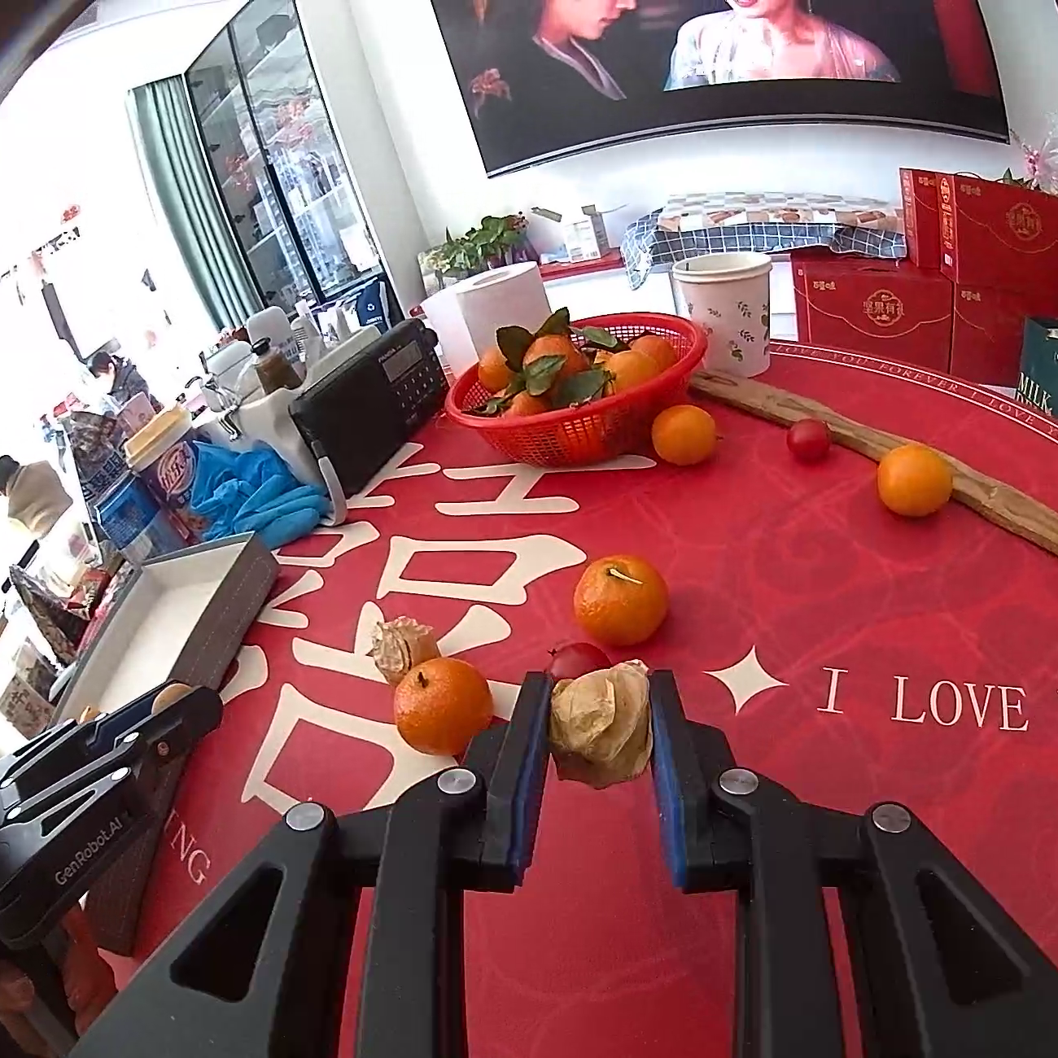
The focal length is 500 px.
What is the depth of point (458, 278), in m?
1.708
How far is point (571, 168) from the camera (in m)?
1.405
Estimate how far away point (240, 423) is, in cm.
32.1
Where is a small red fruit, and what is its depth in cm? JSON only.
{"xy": [576, 655], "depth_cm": 16.8}
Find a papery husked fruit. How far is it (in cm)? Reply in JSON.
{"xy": [601, 719], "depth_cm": 10.4}
